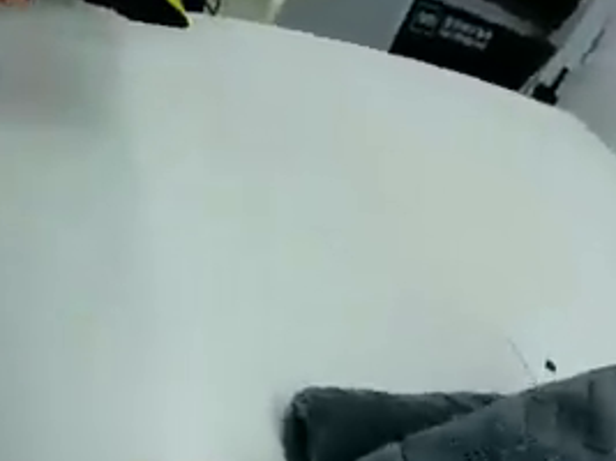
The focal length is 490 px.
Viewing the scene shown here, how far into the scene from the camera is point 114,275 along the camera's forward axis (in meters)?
0.226

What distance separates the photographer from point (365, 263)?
0.981 ft

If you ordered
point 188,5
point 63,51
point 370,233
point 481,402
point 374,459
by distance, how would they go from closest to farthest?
point 374,459 → point 481,402 → point 370,233 → point 63,51 → point 188,5

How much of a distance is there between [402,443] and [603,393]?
4.01 inches

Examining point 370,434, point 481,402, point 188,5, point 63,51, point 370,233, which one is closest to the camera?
point 370,434

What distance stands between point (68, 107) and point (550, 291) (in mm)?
391

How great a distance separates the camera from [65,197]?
25.0 centimetres

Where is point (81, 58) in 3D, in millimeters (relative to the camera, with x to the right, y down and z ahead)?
(-193, -147, 365)

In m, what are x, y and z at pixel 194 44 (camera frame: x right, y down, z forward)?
(-0.113, -0.184, 0.451)

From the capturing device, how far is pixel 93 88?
0.337 metres

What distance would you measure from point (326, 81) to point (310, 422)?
383mm

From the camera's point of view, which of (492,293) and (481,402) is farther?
(492,293)

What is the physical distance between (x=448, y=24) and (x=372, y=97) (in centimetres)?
180.0

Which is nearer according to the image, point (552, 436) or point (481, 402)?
point (552, 436)

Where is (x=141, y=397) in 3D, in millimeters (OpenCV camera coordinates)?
(-70, 68, 186)

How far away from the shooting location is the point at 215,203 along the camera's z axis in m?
0.291

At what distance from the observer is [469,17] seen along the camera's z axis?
201.5 centimetres

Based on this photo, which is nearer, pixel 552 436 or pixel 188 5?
pixel 552 436

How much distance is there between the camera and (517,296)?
33.3 cm

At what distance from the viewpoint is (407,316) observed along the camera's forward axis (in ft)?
0.911

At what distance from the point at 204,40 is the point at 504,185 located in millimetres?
338

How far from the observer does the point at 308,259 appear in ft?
0.932

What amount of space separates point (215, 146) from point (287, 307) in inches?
5.55
